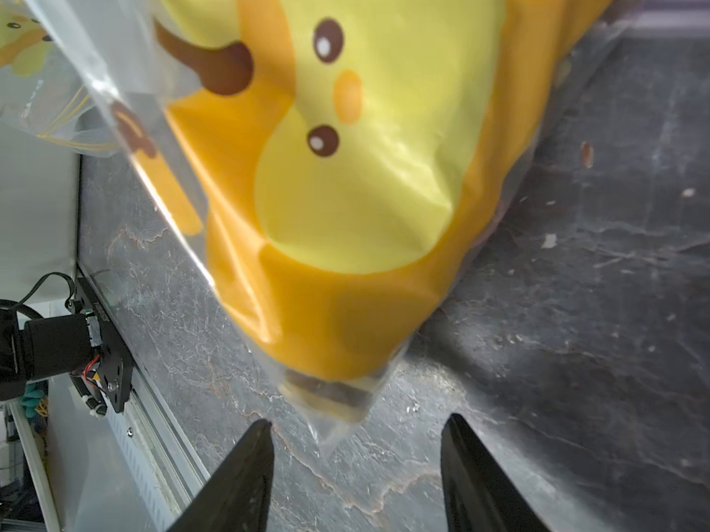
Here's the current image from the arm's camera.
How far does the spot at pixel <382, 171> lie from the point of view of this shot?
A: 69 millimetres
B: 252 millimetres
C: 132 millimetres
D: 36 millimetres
A
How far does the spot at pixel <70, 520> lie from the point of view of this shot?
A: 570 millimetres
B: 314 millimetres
A
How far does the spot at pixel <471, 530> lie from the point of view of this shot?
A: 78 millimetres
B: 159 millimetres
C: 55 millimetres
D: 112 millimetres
A
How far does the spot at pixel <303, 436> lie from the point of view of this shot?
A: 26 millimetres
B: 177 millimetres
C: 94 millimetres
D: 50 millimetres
B
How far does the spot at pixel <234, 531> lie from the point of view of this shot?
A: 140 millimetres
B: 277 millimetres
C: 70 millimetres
C
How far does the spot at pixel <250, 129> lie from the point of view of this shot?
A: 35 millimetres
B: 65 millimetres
B
